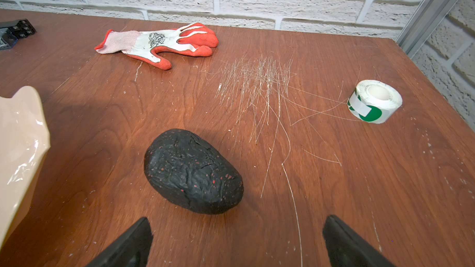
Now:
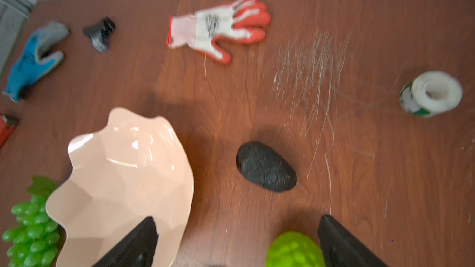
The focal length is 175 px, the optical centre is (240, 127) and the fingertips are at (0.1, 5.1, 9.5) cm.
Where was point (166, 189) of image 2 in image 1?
out of view
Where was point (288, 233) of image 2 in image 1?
out of view
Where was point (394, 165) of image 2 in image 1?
[367, 174]
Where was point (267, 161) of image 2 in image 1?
[196, 150]
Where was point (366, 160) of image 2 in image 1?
[333, 169]
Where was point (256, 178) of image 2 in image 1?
[173, 180]
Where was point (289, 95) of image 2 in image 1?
[235, 101]
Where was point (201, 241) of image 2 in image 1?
out of view
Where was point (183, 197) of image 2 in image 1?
out of view
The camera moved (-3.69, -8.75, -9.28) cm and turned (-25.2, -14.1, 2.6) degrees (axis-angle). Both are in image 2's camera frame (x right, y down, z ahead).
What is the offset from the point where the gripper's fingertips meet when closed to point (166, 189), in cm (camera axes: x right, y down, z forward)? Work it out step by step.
Match in image 1: out of view, so can't triangulate
Estimated depth ≈ 30.8 cm
Right of the camera ≈ -13.0 cm
Down from the camera ≈ 10.2 cm
Offset = (right, down, depth) − fingertips = (-13.0, 10.2, 30.8) − (0.1, 5.1, 9.5) = (-13.1, 5.1, 21.3) cm
Would the fingertips close on that exact spot? no
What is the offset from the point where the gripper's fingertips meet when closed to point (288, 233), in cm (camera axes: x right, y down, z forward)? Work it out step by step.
Match in image 1: out of view, so can't triangulate
Estimated depth ≈ 22.8 cm
Right of the camera ≈ 6.2 cm
Down from the camera ≈ 12.8 cm
Offset = (right, down, depth) − fingertips = (6.2, 12.8, 22.8) − (0.1, 5.1, 9.5) = (6.1, 7.7, 13.3) cm
Would the fingertips close on that exact spot? no
